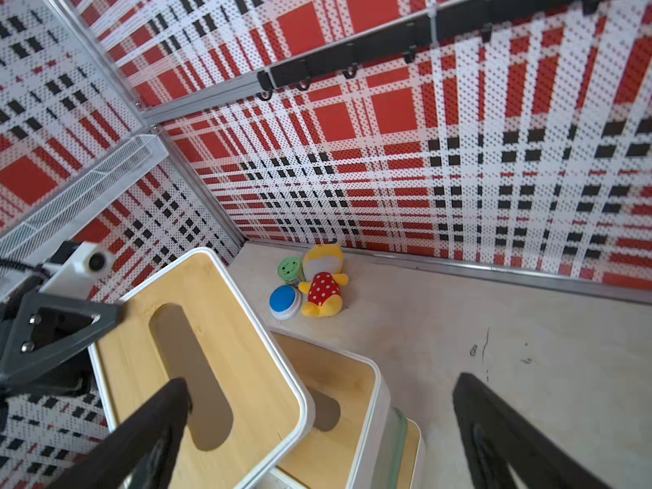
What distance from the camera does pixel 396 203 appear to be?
62.5 cm

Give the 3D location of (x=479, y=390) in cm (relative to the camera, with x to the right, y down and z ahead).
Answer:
(4.9, 4.4, 9.0)

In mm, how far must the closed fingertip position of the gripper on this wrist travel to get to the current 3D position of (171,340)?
180

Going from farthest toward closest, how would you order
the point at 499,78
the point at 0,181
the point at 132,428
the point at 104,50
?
the point at 104,50 → the point at 0,181 → the point at 499,78 → the point at 132,428

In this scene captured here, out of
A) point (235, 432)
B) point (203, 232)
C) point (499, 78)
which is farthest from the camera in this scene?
point (203, 232)

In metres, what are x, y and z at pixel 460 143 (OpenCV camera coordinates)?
(0.223, -0.158, 0.465)

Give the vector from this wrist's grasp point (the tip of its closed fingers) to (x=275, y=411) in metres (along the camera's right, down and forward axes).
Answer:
(-0.032, 0.059, 0.095)

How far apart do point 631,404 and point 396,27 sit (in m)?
0.568

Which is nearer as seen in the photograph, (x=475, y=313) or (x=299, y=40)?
(x=299, y=40)

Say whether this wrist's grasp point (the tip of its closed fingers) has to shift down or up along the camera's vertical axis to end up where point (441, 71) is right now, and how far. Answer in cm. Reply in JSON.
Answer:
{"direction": "up", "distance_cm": 27.9}

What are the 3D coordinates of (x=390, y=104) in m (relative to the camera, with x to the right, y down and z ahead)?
(0.107, -0.217, 0.458)

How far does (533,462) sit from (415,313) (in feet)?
1.787

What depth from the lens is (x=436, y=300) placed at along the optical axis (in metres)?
0.592

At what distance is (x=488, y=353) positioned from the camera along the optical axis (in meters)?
0.495

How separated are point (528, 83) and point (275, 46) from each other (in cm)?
37.6

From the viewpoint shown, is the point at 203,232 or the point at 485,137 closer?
the point at 485,137

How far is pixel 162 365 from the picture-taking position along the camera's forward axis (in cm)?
21.2

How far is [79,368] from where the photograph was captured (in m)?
0.255

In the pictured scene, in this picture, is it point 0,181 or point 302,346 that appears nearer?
point 302,346

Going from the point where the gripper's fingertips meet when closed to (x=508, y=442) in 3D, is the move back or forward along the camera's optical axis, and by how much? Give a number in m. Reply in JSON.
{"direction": "back", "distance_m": 0.020}

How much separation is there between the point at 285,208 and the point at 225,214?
0.896 ft

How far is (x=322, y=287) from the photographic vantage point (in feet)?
2.086

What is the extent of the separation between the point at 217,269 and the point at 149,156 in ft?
1.887

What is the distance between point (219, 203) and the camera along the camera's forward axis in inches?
36.06

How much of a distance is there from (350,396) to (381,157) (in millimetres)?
413

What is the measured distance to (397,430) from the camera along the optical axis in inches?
13.94

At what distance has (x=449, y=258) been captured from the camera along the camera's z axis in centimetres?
67.4
